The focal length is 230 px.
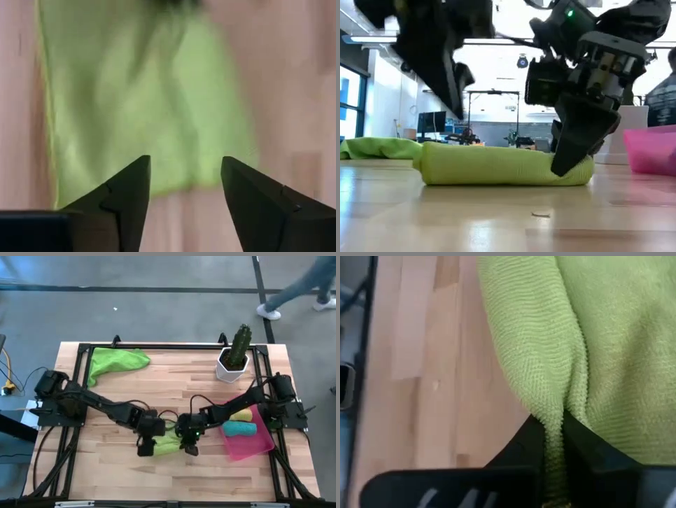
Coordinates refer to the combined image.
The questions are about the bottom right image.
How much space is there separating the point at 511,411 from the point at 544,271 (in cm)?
7.8

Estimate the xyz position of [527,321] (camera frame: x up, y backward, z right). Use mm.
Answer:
(30, -114, 10)

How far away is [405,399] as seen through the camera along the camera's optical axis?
18.7 centimetres

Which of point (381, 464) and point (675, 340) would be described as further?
point (381, 464)

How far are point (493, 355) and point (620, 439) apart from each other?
8.5 centimetres

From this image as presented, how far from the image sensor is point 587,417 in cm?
10.2

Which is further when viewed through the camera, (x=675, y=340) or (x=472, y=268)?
(x=472, y=268)

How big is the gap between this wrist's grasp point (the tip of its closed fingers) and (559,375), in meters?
0.022

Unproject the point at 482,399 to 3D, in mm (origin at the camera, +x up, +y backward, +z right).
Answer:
(-11, -141, -15)

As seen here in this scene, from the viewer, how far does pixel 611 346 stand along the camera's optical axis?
4.14 inches

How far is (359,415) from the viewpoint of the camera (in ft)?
0.731

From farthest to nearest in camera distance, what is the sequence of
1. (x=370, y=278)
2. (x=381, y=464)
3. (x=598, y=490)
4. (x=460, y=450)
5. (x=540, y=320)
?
(x=370, y=278) → (x=381, y=464) → (x=460, y=450) → (x=540, y=320) → (x=598, y=490)

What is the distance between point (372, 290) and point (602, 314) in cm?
23.1

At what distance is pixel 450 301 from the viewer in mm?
170

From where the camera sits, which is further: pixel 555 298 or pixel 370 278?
pixel 370 278

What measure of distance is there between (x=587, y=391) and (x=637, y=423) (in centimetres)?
2.6

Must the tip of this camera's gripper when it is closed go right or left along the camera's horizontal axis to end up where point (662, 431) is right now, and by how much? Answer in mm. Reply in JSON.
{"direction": "right", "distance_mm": 40}

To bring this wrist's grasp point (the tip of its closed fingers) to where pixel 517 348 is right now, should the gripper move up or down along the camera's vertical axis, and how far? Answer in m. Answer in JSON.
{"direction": "up", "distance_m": 0.035}

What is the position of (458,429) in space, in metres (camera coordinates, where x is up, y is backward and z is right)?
(-0.031, -0.150, -0.031)

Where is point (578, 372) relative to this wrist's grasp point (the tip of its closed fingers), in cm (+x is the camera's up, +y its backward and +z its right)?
(2.4, 0.0, 1.4)

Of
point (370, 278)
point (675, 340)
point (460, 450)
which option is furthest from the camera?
point (370, 278)

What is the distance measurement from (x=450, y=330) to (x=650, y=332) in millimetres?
126

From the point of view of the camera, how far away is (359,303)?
0.818 feet

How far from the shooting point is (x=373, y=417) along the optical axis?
0.210 metres

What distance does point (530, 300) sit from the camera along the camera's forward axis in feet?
0.387

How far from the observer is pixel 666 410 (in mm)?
84
